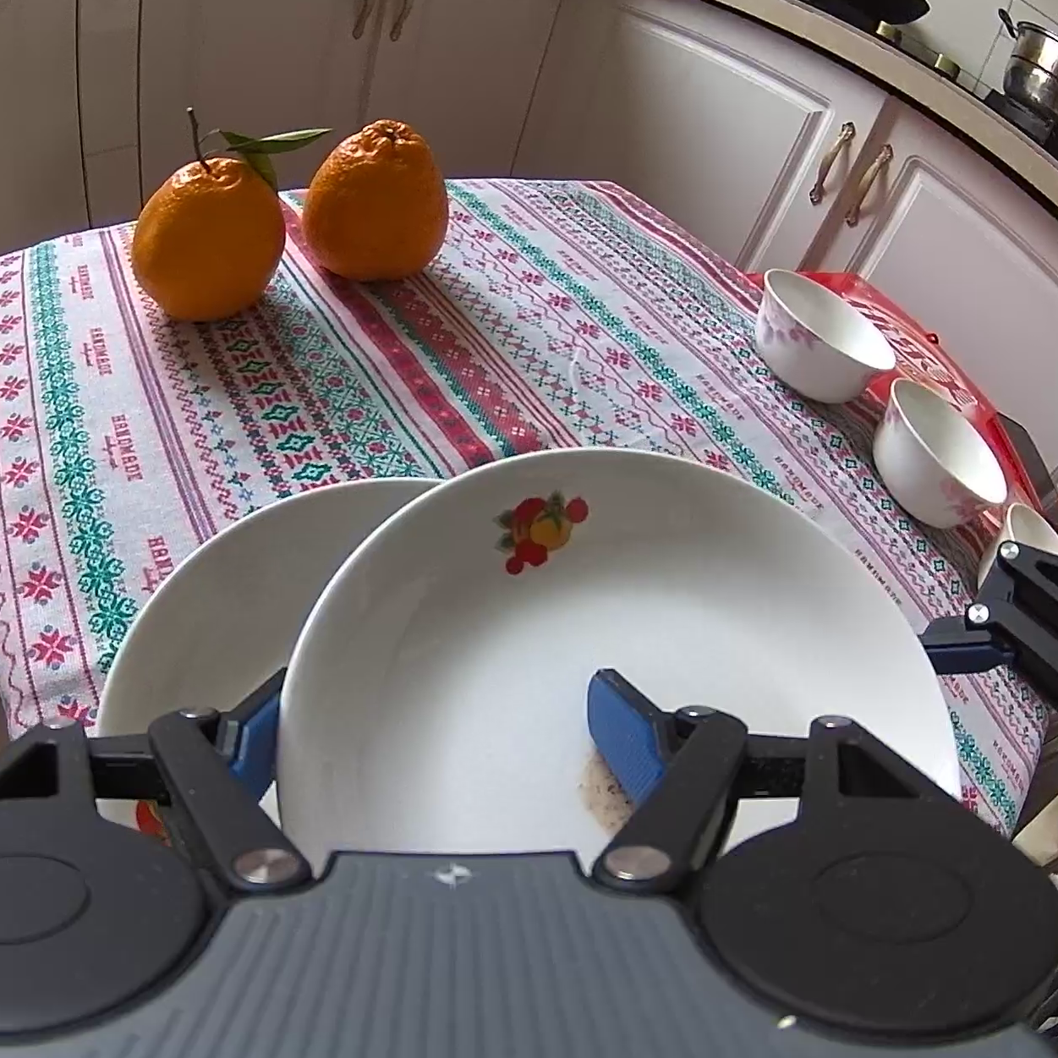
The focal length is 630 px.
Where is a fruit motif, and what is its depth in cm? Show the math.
Position in the image: (536, 525)
Endpoints: (532, 497), (551, 550)
Span in the image = sqrt((551 - 532)**2 + (550 - 497)**2) = 56 px
Actual span ~ 1.5 cm
Distance = focal length * actual span / span in the image = 630 * 1.5 / 56 = 16.9 cm
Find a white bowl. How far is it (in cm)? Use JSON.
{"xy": [814, 338], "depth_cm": 32.7}
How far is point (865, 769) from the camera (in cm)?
7.7
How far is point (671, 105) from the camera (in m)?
0.819
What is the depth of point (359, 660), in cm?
13.9
